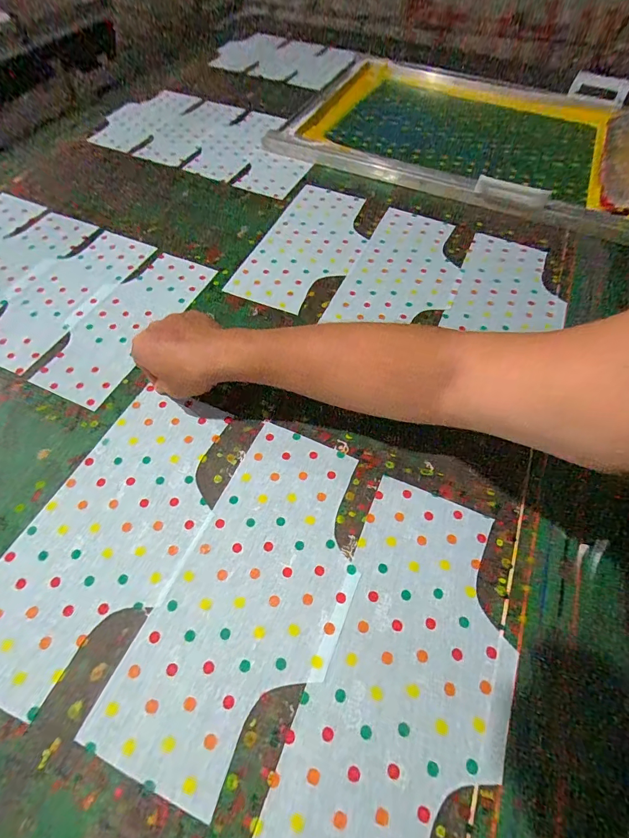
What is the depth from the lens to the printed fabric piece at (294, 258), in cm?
64.1
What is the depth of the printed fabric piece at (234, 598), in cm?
36.6
